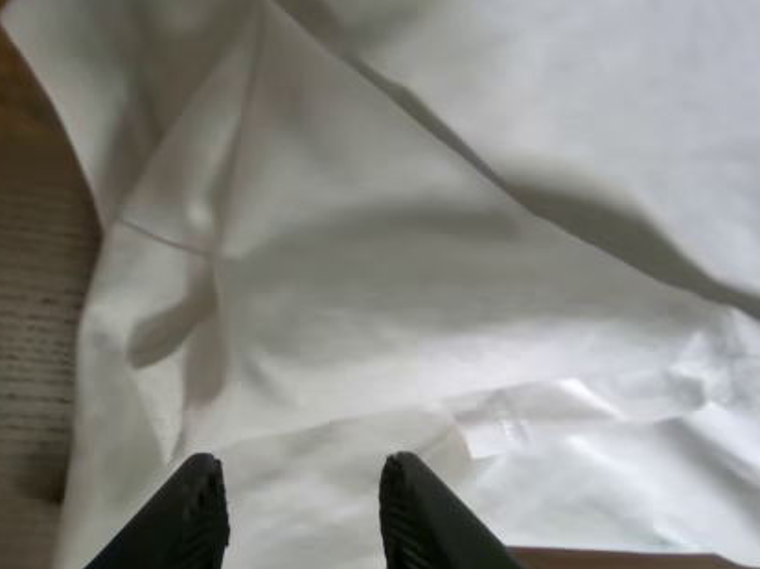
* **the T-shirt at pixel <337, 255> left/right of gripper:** right
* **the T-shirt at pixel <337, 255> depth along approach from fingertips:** 9 centimeters
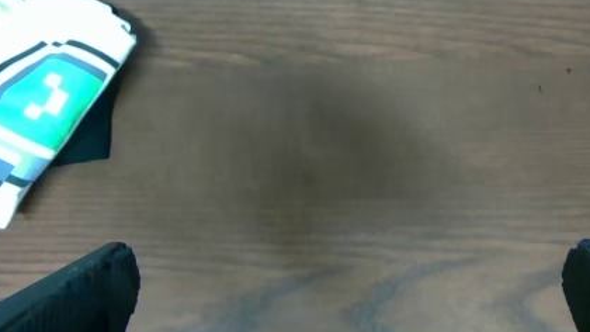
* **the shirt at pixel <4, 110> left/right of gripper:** left
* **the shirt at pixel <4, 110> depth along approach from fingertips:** 20 centimeters
